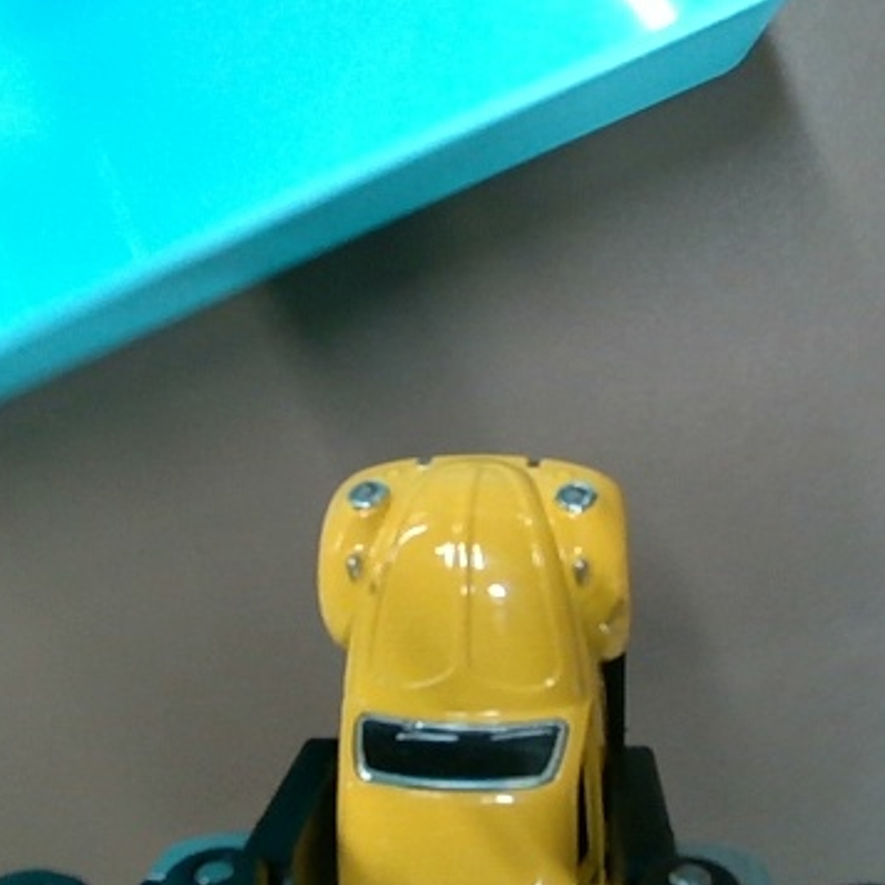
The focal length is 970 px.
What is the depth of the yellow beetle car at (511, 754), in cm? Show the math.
Real size ≈ 3.8 cm
Edge pixels: (339, 754), (605, 754)
Apparent size = 605 - 339 = 266 px
Depth = focal length · real size / apparent size = 970 · 3.8 / 266 = 13.9 cm
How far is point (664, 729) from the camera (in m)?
0.308
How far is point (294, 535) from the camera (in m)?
0.315
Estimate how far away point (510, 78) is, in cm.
27.6
